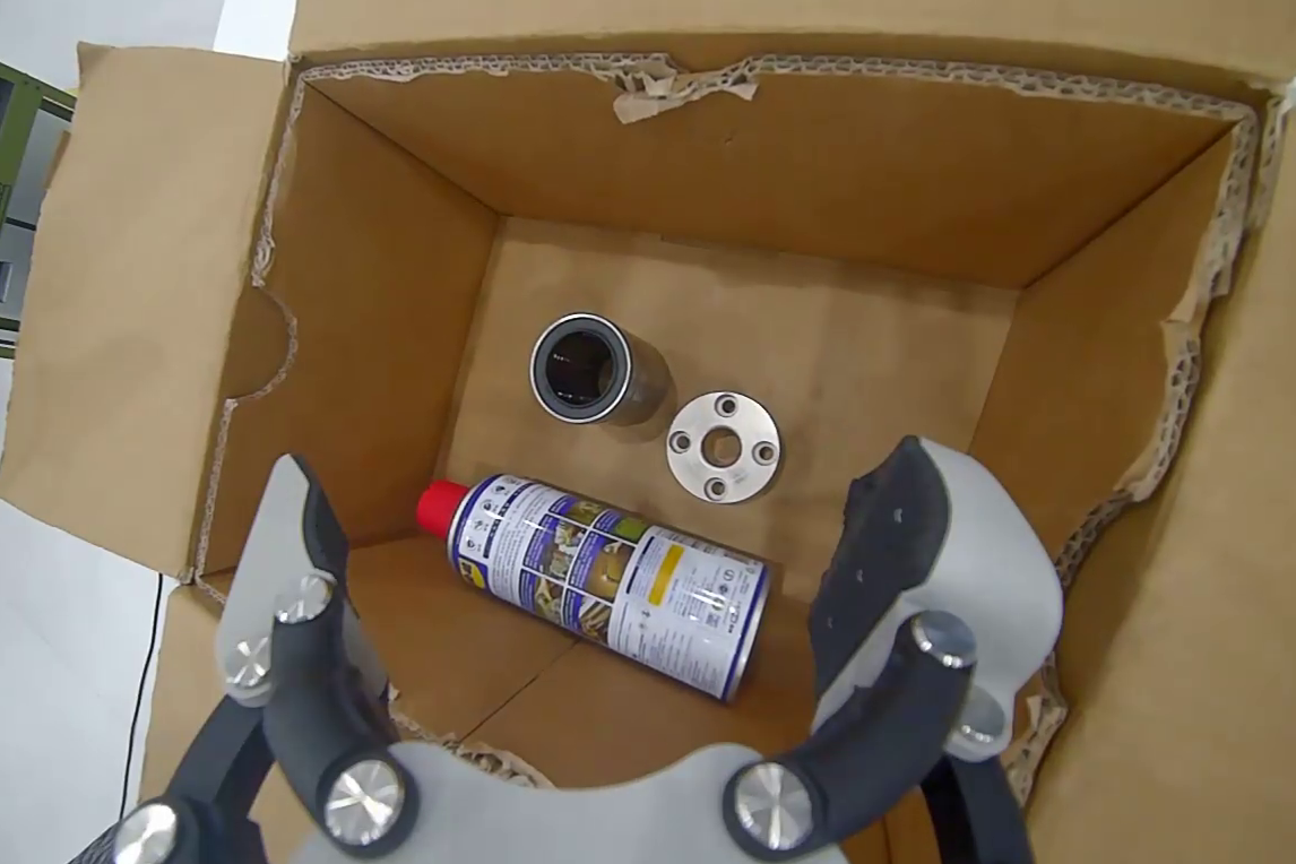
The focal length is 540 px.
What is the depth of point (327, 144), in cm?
23.0
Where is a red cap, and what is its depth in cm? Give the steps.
Pixel: (439, 503)
Edge pixels: (426, 531), (451, 481)
Size in the image = sqrt((451 - 426)^2 + (531 - 481)^2) = 56 px
Physical size ≈ 3.1 cm
Depth = focal length * physical size / size in the image = 540 * 3.1 / 56 = 29.9 cm
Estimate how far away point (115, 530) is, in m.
0.239
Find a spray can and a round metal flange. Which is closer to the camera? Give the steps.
Spray can: pixel (675, 603), depth ≈ 23.7 cm
Round metal flange: pixel (726, 450), depth ≈ 28.1 cm
Comparison: 23.7 < 28.1
Closer: spray can
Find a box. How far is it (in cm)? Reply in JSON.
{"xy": [932, 147], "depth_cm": 14.9}
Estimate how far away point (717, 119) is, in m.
0.168
